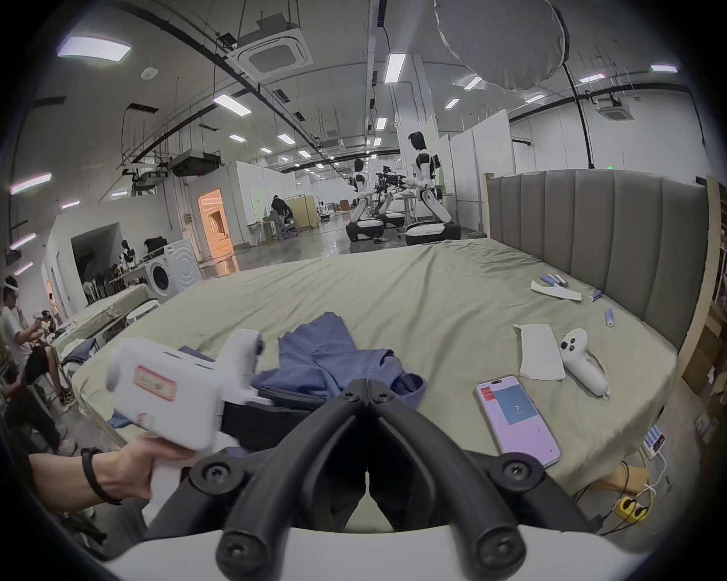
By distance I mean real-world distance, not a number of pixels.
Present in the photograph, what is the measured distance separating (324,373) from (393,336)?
165mm

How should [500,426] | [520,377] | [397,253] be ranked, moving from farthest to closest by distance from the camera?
[397,253] > [520,377] > [500,426]

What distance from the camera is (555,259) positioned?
0.578 m

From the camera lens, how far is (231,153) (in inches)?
260.23

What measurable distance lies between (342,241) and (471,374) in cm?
451.4

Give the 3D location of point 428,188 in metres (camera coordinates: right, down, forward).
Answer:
(0.805, -1.271, 2.447)

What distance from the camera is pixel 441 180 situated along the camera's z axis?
3.153 m

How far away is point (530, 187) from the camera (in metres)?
0.634

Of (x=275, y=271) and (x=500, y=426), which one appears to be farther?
(x=275, y=271)

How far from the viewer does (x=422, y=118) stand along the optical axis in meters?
4.779

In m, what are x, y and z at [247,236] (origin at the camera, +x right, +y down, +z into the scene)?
(-4.072, -1.903, 6.808)

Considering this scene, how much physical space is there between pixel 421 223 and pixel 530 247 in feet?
6.943

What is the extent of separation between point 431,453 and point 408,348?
33.0 centimetres

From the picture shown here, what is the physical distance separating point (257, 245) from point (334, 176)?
12.557ft

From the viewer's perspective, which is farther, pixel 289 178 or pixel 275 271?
pixel 289 178

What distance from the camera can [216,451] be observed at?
0.338 feet

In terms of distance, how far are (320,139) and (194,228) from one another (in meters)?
6.021

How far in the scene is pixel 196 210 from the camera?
6.237 m

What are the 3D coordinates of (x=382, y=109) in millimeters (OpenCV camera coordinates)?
(616, -6120, 5700)

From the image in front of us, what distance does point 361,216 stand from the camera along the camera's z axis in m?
4.388

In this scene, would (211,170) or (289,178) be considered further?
(289,178)

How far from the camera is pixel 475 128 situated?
95.29 inches

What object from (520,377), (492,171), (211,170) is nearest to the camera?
(520,377)
